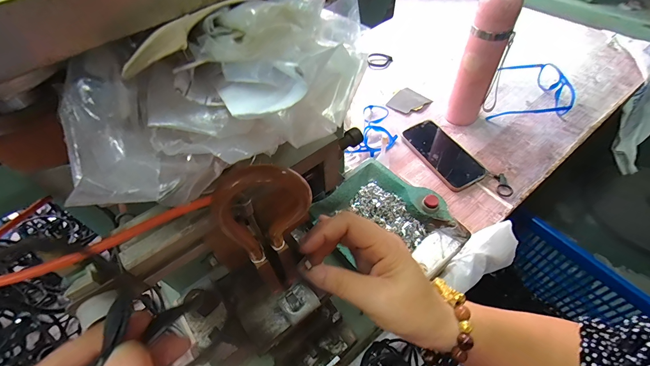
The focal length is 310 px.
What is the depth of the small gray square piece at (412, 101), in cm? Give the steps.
Edges: (386, 105), (432, 100)
Real size across the view ≈ 10.1 cm
Apparent size = √((432 − 386)² + (105 − 100)²) = 46 px
Depth = focal length × real size / apparent size = 310 × 10.1 / 46 = 68.1 cm
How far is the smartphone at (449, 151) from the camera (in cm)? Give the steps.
Edges: (414, 125), (473, 184)
Real size across the view ≈ 15.5 cm
Apparent size = √((473 − 414)² + (184 − 125)²) = 83 px
Depth = focal length × real size / apparent size = 310 × 15.5 / 83 = 57.9 cm
